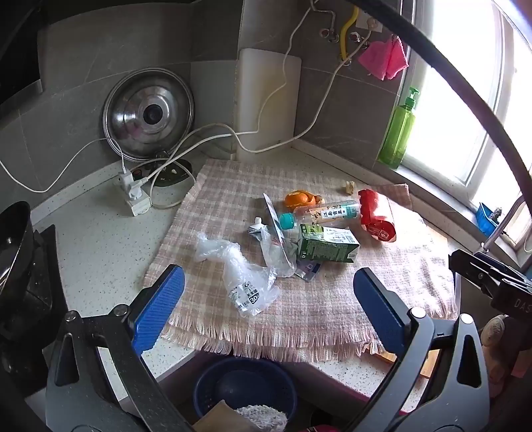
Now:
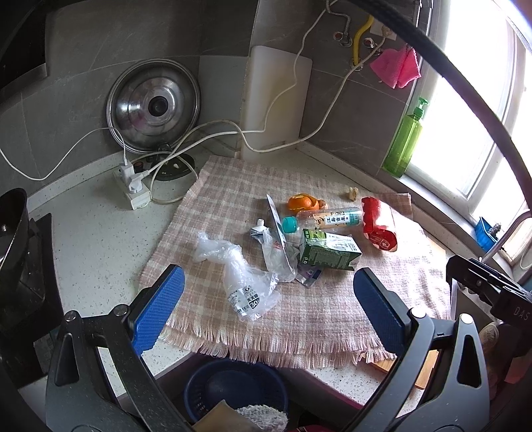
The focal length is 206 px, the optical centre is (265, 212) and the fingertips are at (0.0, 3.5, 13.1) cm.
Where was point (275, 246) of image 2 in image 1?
[274, 242]
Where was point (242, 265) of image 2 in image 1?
[241, 262]
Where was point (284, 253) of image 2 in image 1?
[282, 249]
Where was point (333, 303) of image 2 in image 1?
[334, 295]
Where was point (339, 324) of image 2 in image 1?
[340, 316]
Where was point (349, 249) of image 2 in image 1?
[347, 241]
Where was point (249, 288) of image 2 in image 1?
[248, 284]
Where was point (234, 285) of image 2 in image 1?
[233, 282]
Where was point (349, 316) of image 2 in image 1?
[350, 307]
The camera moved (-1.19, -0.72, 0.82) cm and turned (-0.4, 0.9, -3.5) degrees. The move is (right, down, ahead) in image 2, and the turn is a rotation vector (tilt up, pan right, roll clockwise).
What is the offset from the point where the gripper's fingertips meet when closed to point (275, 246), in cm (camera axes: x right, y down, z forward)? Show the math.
Same point in image 1: (274, 242)
Lens distortion: small
Without the rotation = (274, 242) rotated by (0.4, -0.9, 3.5) degrees = (269, 241)
Shift in x = 269 - 275 = -6 px, too small to triangulate
Estimated depth: about 37.2 cm
Right of the camera = (x - centre x) * depth / focal length = (275 - 265) * 37.2 / 206 = 1.8 cm
Down from the camera = (y - centre y) * depth / focal length = (246 - 212) * 37.2 / 206 = 6.1 cm
Offset = (right, down, depth) - fingertips = (1.8, 6.1, 37.2) - (0.0, 3.5, 13.1) = (1.8, 2.6, 24.1) cm
If I closed now, would that point be between the fingertips? no
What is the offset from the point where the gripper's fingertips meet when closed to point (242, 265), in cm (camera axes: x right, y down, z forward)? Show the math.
Same point in image 1: (241, 262)
Lens distortion: small
Without the rotation = (241, 262) rotated by (0.4, -0.9, 3.5) degrees = (235, 259)
Shift in x = 235 - 242 = -7 px, too small to triangulate
Estimated depth: about 31.0 cm
Right of the camera: about -3.6 cm
Down from the camera: about 8.2 cm
Offset = (right, down, depth) - fingertips = (-3.6, 8.2, 31.0) - (0.0, 3.5, 13.1) = (-3.6, 4.7, 17.9) cm
If I closed now, would that point be between the fingertips? no
